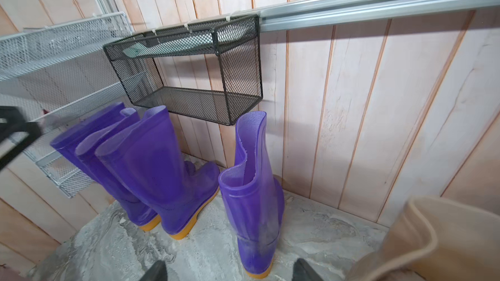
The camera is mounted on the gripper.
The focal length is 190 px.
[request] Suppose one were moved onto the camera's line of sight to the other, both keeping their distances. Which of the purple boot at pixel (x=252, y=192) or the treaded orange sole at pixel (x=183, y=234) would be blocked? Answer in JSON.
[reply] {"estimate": "the treaded orange sole"}
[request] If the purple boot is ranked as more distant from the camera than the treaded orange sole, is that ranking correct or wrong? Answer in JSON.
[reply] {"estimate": "wrong"}
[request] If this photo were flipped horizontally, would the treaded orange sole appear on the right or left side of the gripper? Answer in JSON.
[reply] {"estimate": "right"}
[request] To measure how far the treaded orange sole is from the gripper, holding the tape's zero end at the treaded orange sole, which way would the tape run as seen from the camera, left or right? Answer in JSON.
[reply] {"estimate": "right"}
